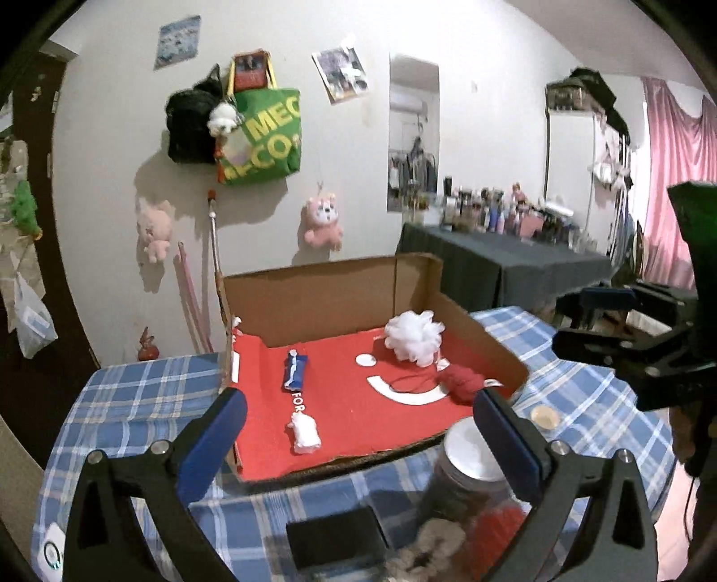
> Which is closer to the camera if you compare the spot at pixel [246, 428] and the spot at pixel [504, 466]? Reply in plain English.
The spot at pixel [504, 466], by the look of it.
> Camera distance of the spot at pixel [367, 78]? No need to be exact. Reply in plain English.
95 centimetres.
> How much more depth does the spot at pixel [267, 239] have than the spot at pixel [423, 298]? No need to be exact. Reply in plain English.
My estimate is 66 centimetres.
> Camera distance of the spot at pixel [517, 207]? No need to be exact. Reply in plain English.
139 centimetres from the camera.
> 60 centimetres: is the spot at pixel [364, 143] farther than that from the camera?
Yep.
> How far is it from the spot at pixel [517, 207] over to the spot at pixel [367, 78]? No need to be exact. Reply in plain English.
Roughly 113 centimetres in a straight line.
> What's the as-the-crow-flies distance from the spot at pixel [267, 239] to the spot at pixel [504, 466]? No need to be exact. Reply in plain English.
~125 centimetres
